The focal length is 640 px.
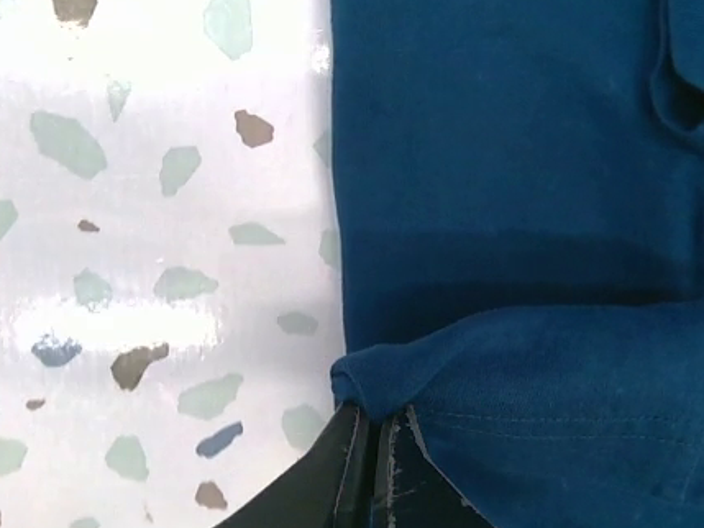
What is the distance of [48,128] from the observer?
0.175m

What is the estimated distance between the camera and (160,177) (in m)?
0.180

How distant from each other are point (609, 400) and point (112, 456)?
0.477ft

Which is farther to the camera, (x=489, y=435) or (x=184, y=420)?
(x=184, y=420)

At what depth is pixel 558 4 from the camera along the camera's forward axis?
168 millimetres

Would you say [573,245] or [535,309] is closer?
[535,309]

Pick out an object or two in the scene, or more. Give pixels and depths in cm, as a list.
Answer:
- navy t-shirt (534,125): 17.5 cm

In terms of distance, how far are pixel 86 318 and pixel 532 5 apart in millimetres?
149

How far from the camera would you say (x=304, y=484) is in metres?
0.093

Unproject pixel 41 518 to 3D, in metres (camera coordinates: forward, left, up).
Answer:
(0.200, 0.095, -0.079)

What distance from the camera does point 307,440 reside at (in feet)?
0.656

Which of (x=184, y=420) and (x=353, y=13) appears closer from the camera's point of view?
(x=353, y=13)

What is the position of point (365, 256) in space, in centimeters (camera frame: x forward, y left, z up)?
(18.1, -0.4, 0.2)

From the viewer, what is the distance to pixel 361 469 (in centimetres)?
9.9

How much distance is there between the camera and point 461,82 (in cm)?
17.2

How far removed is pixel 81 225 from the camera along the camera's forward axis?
181 mm

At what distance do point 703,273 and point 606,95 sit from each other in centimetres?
6.2

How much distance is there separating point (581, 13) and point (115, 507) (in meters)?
0.198
